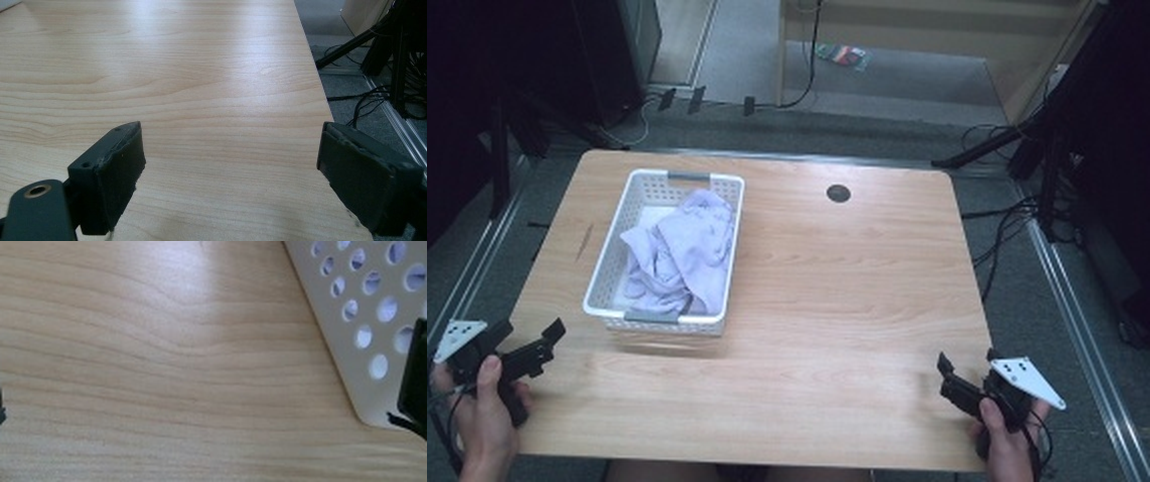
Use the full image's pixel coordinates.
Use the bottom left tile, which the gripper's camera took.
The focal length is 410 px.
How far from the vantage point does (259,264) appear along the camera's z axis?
0.722ft

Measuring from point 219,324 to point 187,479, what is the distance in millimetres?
73

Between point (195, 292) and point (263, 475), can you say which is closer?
point (263, 475)

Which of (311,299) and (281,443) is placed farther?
(311,299)

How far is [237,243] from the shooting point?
8.86 inches

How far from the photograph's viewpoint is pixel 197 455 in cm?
13.3

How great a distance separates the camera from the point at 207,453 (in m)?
0.14

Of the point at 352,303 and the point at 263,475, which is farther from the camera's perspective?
the point at 352,303

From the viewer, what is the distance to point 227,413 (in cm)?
14.8

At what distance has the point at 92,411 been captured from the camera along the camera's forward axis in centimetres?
12.8

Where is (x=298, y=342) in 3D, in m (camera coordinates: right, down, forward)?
(0.037, -0.009, 0.188)

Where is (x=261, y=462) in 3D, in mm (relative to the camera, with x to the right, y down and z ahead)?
(15, 33, 141)

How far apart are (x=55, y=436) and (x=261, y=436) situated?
0.07m

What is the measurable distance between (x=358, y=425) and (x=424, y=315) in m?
0.05

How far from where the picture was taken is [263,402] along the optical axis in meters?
0.16

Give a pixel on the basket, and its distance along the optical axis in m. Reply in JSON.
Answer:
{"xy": [360, 260], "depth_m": 0.176}

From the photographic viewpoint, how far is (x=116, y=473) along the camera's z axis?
119mm

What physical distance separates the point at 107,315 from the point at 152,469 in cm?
6.5
